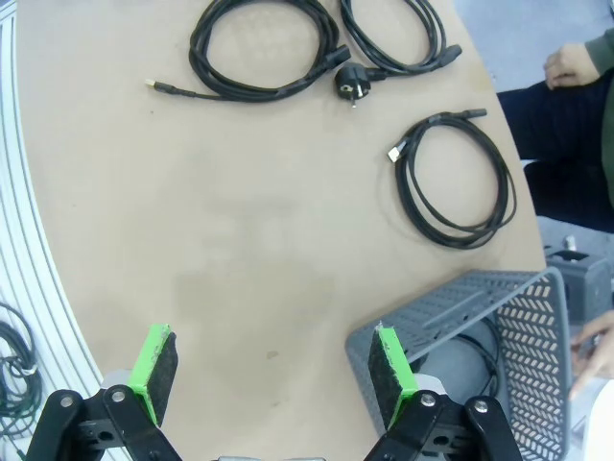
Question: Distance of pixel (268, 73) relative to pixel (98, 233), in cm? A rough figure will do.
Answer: approx. 25 cm

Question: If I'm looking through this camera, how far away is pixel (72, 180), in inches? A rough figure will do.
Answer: approx. 12 in

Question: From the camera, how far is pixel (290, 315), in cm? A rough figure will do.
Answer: approx. 36 cm

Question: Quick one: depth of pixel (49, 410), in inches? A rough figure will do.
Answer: approx. 3 in

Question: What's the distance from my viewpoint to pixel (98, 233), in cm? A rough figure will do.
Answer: approx. 32 cm

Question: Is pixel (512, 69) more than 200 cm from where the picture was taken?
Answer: no

